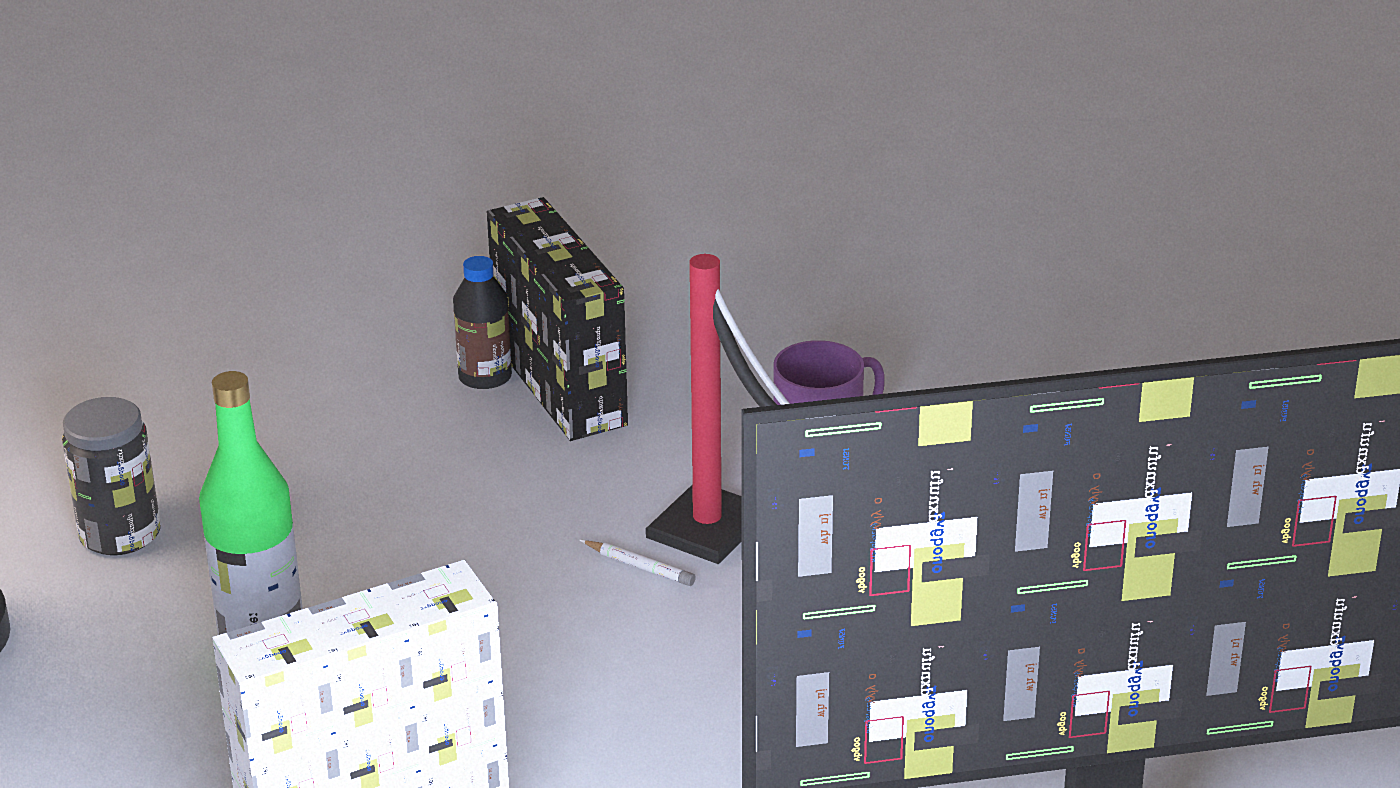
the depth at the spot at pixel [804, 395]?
approximately 260 cm
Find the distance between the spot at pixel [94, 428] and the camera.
approximately 250 cm
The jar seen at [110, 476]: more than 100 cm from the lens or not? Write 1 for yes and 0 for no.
1
